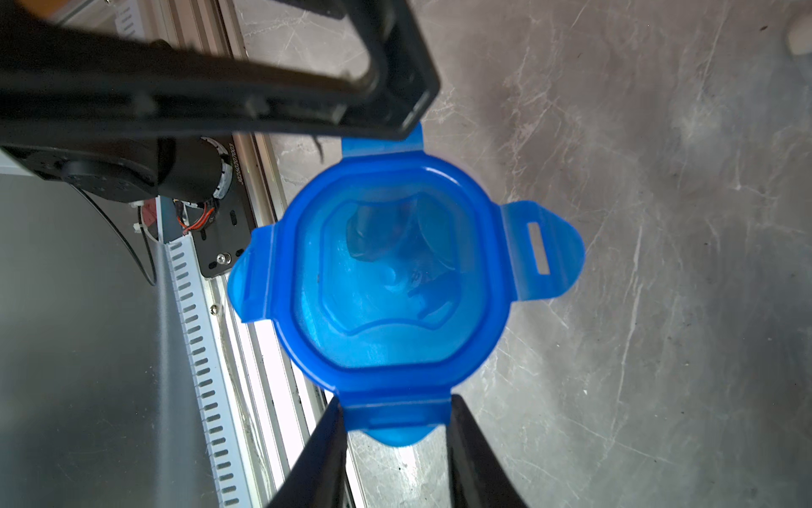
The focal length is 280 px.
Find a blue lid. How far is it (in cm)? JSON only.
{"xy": [390, 288], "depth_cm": 9.3}
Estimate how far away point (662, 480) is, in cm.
20.4
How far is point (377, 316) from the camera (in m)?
0.090
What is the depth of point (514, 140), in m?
0.243
